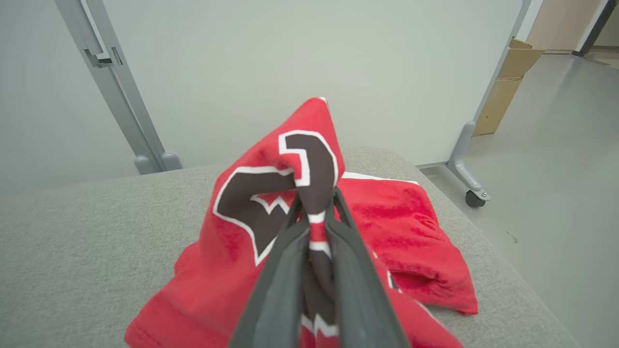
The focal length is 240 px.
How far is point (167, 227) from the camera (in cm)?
27.9
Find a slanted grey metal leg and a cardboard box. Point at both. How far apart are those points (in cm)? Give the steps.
Slanted grey metal leg: pixel (456, 166), depth ≈ 90.3 cm
Cardboard box: pixel (523, 56), depth ≈ 103.3 cm
Difference in the image plane ≈ 64.5 cm
Depth difference = 103.3 − 90.3 = 13.0 cm
Distance = √(difference in the image plane² + depth difference²) = √(64.5² + 13.0²) = 65.8 cm
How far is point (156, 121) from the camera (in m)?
0.587
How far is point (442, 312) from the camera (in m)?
0.219
